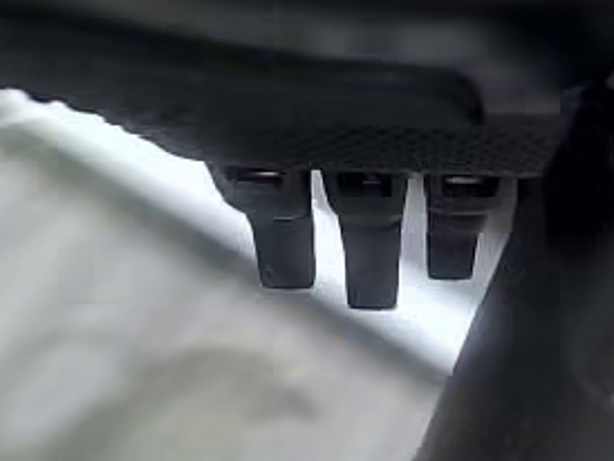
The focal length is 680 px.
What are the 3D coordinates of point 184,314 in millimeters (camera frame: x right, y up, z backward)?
(-105, -76, -636)

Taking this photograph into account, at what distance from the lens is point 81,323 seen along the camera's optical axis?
61.8cm

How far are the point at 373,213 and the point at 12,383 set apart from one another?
53.4 cm

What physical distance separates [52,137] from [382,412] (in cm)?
38.0

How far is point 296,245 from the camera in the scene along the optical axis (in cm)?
15.6

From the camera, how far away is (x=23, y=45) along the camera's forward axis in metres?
0.07

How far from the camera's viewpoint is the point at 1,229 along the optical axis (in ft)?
2.06

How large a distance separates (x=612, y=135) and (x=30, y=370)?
0.60 metres

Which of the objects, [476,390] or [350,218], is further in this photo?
[350,218]

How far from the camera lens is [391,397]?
0.65 metres

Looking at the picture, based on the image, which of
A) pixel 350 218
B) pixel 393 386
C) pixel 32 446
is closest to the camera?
pixel 350 218

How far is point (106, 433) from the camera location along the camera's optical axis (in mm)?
597

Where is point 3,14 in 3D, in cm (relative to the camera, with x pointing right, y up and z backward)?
(-2.4, 1.8, -6.5)

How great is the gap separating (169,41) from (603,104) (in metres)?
0.04

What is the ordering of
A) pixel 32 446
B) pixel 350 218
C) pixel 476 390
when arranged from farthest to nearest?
pixel 32 446 → pixel 350 218 → pixel 476 390

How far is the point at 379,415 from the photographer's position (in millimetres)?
645

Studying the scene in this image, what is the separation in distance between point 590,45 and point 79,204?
623 millimetres

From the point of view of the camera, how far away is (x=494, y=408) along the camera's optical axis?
8.4cm

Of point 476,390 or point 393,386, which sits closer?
point 476,390

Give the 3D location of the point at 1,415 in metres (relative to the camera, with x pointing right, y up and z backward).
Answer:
(-0.235, -0.148, -0.587)

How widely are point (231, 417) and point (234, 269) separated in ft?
0.44

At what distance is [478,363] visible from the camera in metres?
0.09
